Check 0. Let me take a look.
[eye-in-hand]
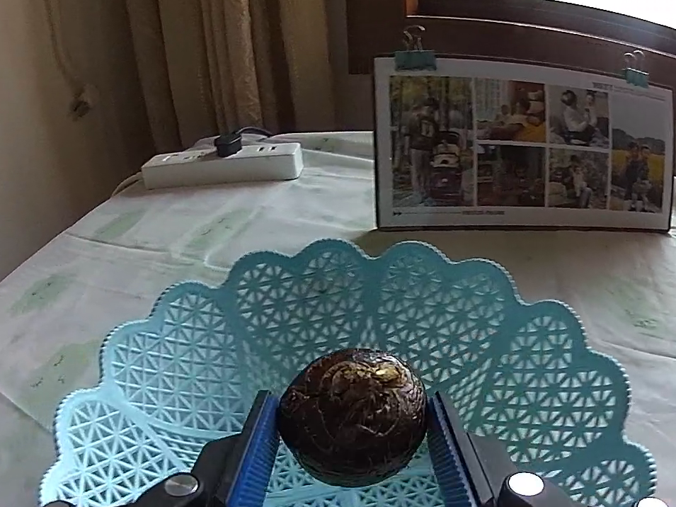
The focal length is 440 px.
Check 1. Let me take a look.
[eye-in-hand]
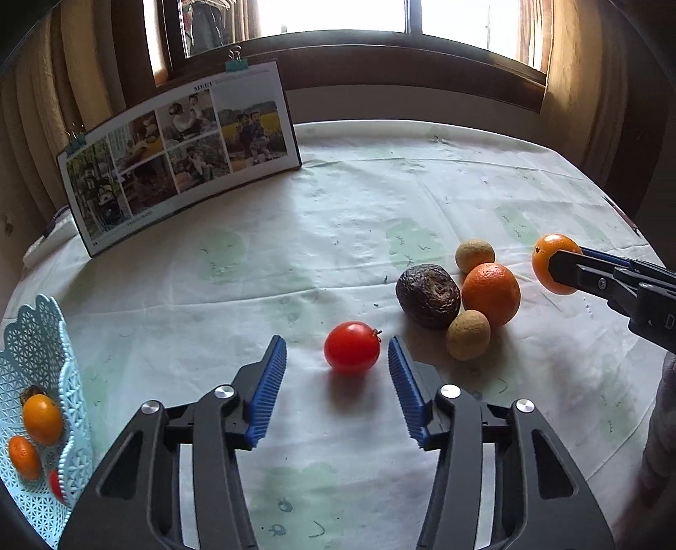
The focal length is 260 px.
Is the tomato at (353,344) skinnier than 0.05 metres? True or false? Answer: true
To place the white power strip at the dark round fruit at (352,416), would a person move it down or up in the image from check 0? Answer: down
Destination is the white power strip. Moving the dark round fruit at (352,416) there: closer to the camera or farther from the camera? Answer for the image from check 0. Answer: farther
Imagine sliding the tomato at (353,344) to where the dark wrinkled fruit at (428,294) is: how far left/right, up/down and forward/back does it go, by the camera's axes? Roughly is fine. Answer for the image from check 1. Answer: right: 0.04 metres, then up: 0.02 metres, then forward: 0.02 metres
